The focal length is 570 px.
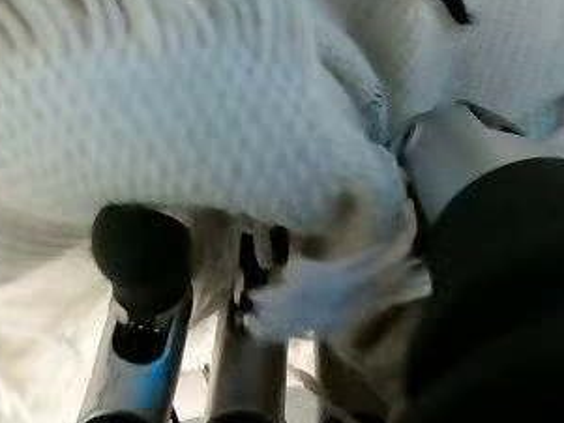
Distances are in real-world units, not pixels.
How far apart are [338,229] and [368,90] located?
23mm

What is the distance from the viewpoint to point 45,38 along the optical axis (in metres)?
0.08

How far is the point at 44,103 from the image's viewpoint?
0.08 m

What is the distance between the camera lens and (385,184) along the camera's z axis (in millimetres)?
79

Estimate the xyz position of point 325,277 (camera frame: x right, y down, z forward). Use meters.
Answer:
(0.007, 0.010, 0.086)

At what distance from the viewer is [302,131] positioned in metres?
0.08

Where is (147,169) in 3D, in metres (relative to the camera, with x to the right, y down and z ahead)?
(-0.019, -0.006, 0.081)

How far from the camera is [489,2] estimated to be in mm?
98

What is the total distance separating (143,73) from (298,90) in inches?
0.85

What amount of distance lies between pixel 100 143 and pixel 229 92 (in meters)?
0.02

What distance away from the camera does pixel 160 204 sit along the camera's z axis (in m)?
0.09

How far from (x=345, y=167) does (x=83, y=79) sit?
38 millimetres

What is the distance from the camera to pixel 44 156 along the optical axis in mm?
82

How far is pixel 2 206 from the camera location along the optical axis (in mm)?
89

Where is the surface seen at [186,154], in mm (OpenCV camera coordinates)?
(-13, -8, 80)

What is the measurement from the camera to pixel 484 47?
98 mm

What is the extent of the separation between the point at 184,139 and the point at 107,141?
0.01 m
